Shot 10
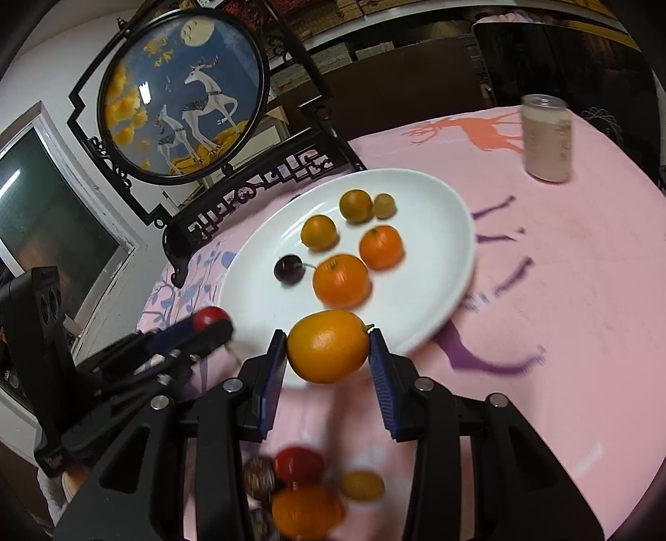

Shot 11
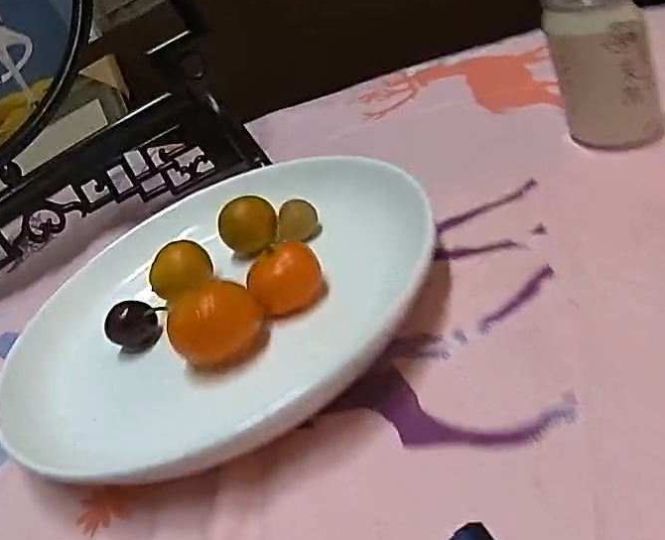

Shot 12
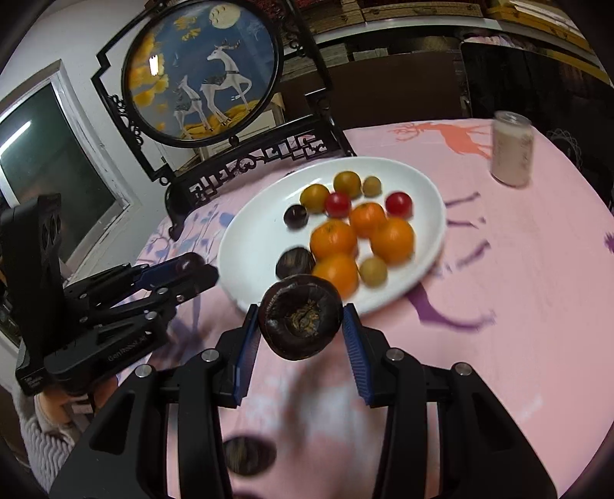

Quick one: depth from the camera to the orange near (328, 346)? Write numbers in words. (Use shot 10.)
Eleven centimetres.
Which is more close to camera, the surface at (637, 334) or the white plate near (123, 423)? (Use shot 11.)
The surface at (637, 334).
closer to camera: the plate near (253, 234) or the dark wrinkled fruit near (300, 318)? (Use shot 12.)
The dark wrinkled fruit.
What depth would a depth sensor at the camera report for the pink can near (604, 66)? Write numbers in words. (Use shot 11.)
Thirty-one centimetres.
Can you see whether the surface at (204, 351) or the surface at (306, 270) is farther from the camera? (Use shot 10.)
The surface at (306, 270).
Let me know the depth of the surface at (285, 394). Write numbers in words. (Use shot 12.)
Sixteen centimetres.
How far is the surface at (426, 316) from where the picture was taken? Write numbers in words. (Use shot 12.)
Seventeen centimetres.
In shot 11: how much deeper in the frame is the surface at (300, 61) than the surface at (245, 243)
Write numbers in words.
Seventy-six centimetres.
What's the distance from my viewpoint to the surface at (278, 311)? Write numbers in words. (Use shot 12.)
Eleven centimetres.
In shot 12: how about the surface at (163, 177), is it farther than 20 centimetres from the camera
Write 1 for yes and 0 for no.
1
